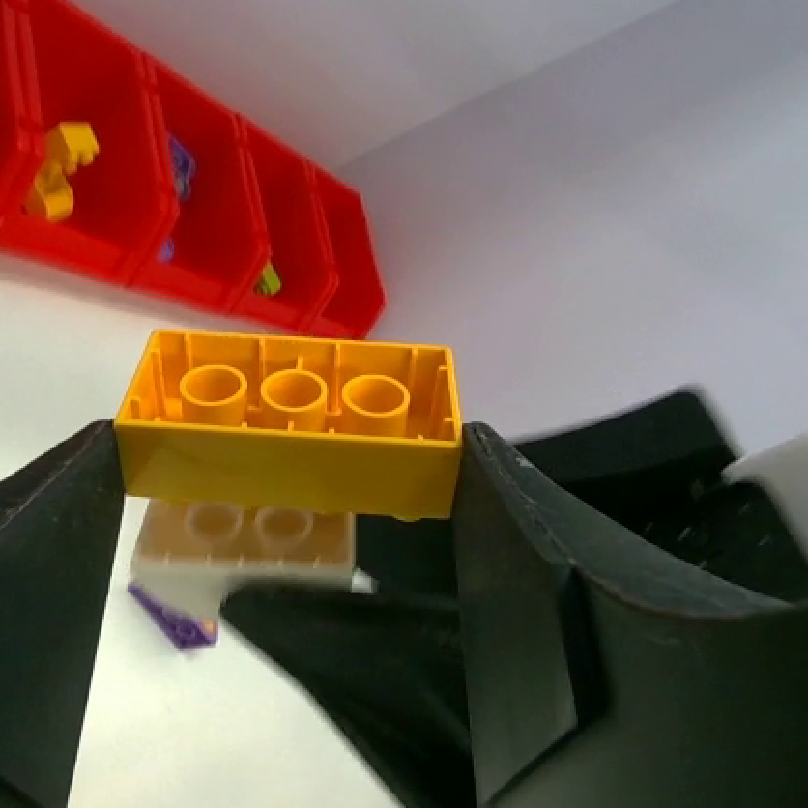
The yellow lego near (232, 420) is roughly 3 centimeters across.
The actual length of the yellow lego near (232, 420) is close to 6 centimeters.
